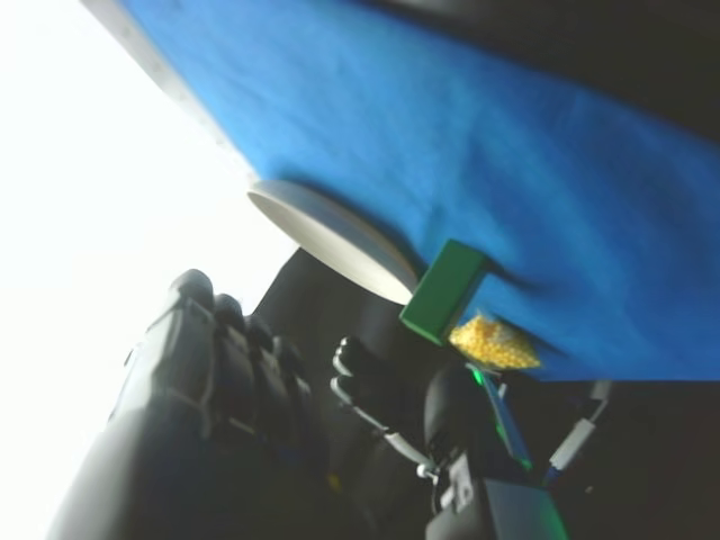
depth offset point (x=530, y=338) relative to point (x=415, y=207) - 0.11 m.
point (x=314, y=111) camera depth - 0.18 m.
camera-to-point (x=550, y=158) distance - 0.12 m.
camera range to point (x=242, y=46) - 0.16 m.
